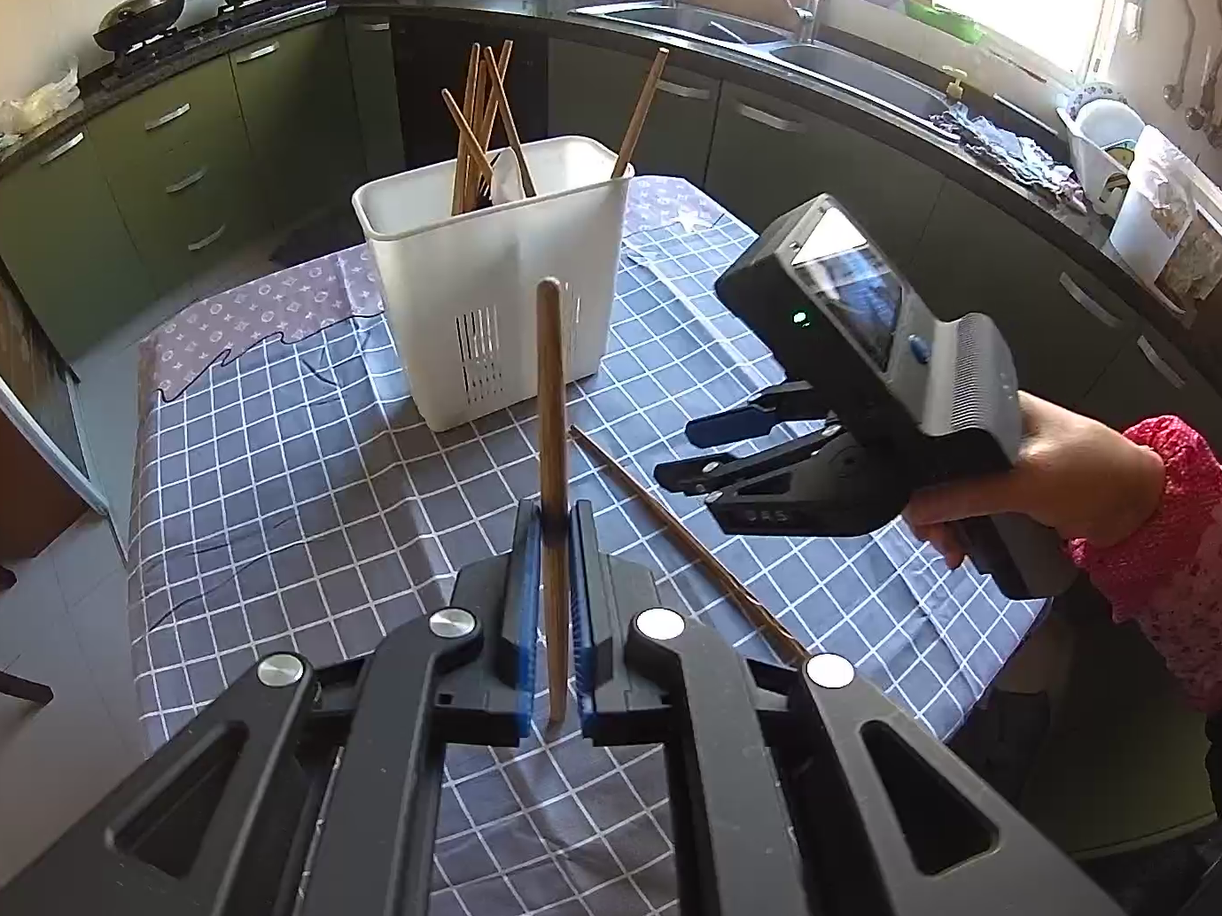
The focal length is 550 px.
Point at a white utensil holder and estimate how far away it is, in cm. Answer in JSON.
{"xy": [503, 275], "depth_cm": 28.1}
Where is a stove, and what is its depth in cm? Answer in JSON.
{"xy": [149, 35], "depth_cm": 105.1}
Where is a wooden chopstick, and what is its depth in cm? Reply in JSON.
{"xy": [552, 416], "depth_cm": 12.2}
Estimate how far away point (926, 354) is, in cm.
17.2
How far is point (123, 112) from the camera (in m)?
1.006
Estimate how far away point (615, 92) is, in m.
0.945
